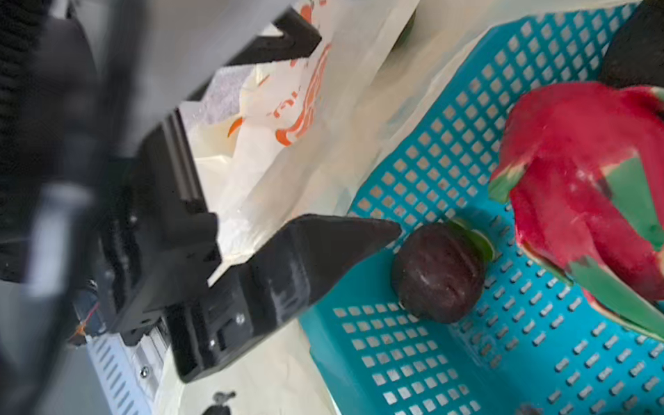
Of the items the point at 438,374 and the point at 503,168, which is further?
the point at 438,374

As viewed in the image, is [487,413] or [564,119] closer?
[564,119]

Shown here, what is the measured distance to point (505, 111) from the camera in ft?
0.970

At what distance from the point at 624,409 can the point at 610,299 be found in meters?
0.083

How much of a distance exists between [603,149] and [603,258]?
4.9 cm

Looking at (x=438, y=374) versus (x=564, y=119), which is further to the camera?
(x=438, y=374)

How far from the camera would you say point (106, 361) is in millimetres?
501

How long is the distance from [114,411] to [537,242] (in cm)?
41.4

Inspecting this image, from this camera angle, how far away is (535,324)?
29.8 cm

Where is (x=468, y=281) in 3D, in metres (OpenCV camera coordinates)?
(0.085, 0.041, 0.284)

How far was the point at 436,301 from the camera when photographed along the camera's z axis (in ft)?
0.954

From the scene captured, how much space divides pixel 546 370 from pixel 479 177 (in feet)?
0.397

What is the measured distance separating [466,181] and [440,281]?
73 mm

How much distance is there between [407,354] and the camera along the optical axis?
28.6cm

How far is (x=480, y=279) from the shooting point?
0.286m

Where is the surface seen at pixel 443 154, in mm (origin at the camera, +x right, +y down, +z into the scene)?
(74, -33, 299)

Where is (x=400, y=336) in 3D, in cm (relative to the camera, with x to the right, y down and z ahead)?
(4.4, 7.3, 29.4)

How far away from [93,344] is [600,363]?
18.48 inches

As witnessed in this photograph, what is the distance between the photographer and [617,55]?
25.5 cm

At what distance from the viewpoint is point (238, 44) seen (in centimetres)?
11.0

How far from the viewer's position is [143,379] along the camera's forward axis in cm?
46.2
